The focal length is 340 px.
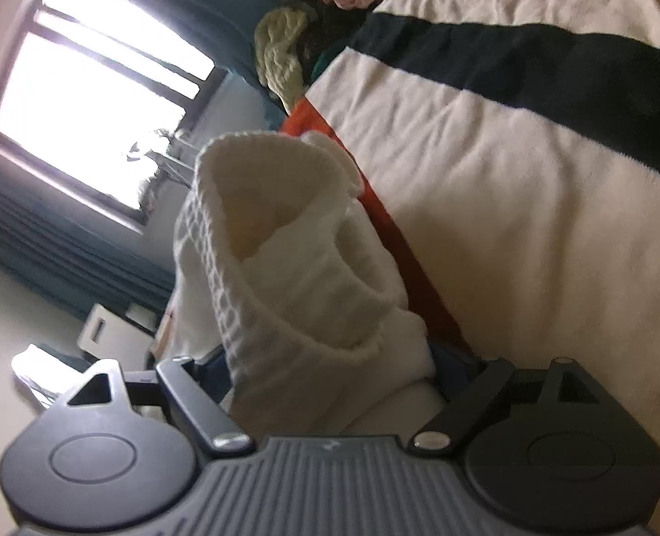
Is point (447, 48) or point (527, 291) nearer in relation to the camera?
point (527, 291)

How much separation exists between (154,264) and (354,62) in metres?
1.85

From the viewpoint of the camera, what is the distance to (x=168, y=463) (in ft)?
0.16

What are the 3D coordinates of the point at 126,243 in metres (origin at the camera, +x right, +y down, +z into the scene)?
(-1.248, -0.148, 1.843)

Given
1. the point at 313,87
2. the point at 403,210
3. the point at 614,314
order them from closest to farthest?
1. the point at 614,314
2. the point at 403,210
3. the point at 313,87

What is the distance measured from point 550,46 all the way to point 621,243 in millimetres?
174

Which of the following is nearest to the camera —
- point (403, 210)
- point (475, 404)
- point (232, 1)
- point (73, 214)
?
point (475, 404)

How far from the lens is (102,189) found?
69.59 inches

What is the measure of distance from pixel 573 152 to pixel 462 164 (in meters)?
0.08

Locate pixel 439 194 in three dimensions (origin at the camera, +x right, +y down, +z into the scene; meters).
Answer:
(0.070, -0.046, 0.208)

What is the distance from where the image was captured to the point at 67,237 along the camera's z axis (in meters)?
1.64

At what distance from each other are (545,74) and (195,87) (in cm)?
187.2

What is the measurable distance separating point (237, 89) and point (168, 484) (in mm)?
1799

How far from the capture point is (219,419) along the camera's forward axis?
65mm

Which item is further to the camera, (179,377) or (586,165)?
(586,165)

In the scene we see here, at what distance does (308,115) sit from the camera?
530 mm

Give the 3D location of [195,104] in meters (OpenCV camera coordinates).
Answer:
(-0.734, -0.884, 1.611)

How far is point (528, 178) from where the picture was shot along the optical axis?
0.505 feet

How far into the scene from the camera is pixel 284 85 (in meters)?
1.17

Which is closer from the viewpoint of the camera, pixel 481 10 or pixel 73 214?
pixel 481 10

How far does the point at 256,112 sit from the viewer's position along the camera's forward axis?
62.95 inches

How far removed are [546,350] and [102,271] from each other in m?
2.23

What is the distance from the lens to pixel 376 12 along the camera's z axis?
0.48 meters
